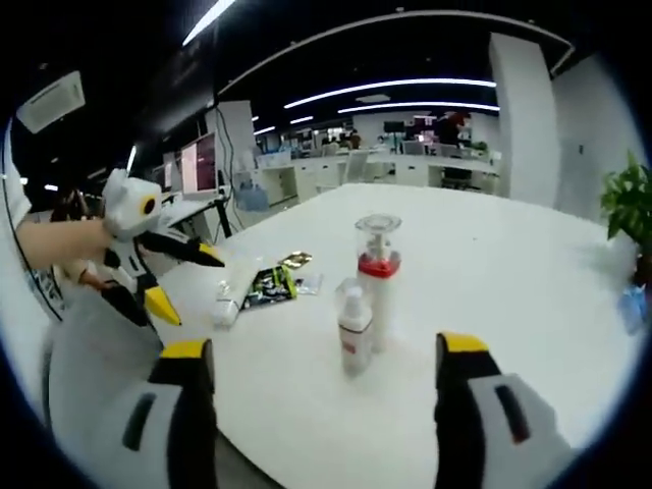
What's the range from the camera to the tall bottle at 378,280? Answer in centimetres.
Roughly 19.7 centimeters.
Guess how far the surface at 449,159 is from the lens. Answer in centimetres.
Roughly 244.3 centimeters.
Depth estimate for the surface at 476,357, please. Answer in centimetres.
About 6.8 centimeters.
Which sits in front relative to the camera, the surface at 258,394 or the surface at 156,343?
The surface at 258,394 is closer.
